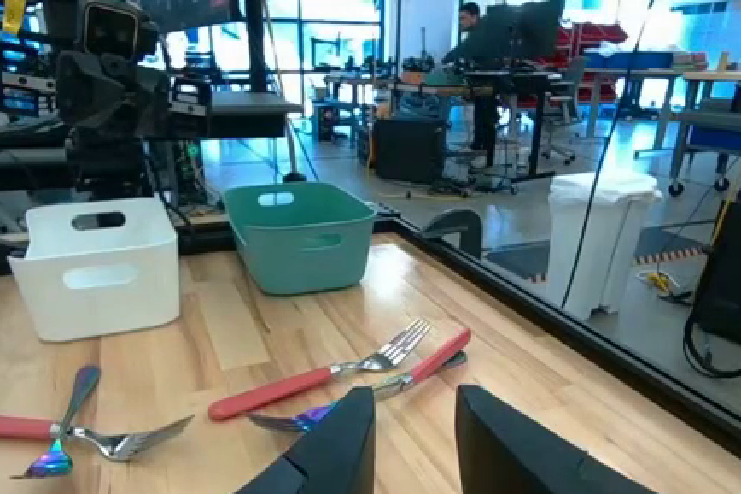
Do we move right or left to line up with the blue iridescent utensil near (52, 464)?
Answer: left
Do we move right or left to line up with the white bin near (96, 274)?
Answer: left
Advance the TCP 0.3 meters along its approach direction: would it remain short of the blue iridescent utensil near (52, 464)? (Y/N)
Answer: N
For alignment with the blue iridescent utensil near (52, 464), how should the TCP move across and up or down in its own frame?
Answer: left 0.196 meters / down 0.141 meters
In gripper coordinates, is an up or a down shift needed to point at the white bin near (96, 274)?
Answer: down
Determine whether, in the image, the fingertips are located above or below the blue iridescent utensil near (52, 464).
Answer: above
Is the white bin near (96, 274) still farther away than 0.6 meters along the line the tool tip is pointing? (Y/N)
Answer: N
